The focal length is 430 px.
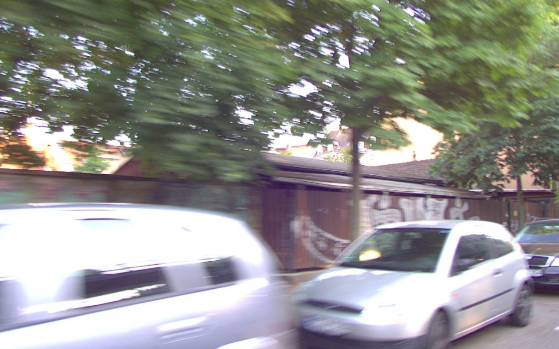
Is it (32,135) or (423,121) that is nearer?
(423,121)

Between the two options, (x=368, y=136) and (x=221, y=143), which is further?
(x=368, y=136)

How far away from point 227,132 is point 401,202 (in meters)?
7.31

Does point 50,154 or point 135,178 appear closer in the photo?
point 135,178

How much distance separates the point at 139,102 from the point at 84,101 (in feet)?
2.64

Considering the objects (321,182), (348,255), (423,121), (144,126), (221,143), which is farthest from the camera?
(321,182)

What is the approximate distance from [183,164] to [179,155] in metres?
0.14

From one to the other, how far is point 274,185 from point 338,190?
1909mm

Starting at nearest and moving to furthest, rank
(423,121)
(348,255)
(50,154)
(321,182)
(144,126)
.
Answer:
1. (144,126)
2. (348,255)
3. (423,121)
4. (321,182)
5. (50,154)

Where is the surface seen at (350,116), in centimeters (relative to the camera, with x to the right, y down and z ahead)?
(115, -91, 735)

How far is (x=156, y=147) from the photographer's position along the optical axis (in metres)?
5.55

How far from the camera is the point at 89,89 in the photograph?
5.15 metres

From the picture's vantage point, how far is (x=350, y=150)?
30.1 feet

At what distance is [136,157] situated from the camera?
5550 mm

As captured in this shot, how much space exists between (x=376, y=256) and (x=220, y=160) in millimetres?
2381

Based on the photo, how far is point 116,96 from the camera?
5420 millimetres

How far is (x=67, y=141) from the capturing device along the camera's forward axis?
1025 centimetres

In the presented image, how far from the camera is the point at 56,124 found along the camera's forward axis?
12.3m

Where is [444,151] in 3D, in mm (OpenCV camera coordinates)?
(7041, -920, 19226)

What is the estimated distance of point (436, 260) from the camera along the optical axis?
4.81m

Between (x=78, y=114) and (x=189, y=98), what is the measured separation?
133 cm

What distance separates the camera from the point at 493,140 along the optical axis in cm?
1507

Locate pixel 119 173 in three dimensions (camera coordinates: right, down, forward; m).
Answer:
(-2.67, -0.02, 7.09)
